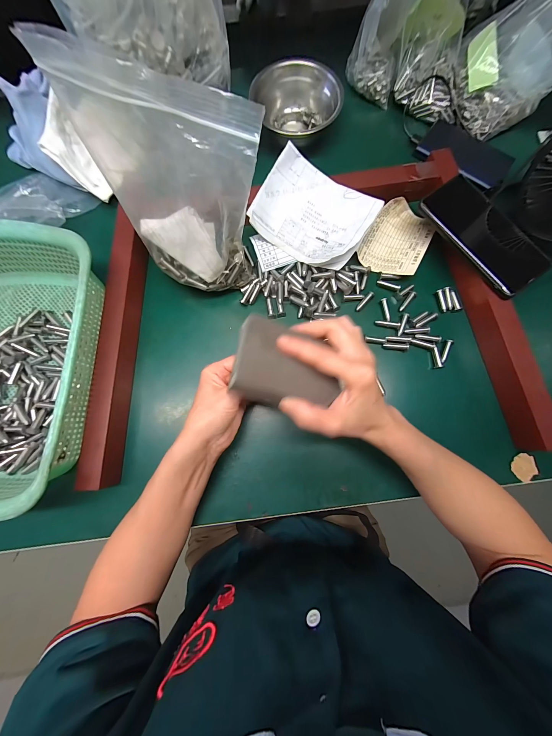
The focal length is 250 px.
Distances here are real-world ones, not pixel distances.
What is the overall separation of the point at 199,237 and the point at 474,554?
449 mm

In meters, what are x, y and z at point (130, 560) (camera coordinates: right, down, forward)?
(-0.137, 0.183, 0.236)

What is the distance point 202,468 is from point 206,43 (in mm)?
424

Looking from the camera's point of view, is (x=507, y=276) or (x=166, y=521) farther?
(x=507, y=276)

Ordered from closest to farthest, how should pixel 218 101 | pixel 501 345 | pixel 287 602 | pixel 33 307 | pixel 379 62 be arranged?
pixel 218 101, pixel 287 602, pixel 501 345, pixel 33 307, pixel 379 62

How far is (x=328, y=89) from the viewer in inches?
13.70

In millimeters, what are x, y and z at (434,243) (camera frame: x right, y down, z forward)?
(215, -168, 339)

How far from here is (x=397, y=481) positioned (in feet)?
0.924

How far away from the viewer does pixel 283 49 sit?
43.8 cm

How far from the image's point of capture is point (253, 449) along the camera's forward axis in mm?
308

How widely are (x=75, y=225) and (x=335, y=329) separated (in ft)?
1.312

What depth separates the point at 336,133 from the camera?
0.446 m

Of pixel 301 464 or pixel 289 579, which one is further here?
pixel 301 464

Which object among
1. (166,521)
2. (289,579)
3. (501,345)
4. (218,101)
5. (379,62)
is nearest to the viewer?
(218,101)

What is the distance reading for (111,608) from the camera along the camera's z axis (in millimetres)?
223

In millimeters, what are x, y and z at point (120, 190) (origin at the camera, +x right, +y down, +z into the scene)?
(-147, -169, 236)

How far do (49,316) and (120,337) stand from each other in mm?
120

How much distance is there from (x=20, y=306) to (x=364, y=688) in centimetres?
50.2

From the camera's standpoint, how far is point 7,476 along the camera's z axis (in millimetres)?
282

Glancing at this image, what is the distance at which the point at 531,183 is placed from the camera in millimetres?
316

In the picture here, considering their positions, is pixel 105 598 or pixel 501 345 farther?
pixel 501 345

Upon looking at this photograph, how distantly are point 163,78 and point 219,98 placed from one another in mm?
35

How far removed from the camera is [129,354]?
0.314 metres
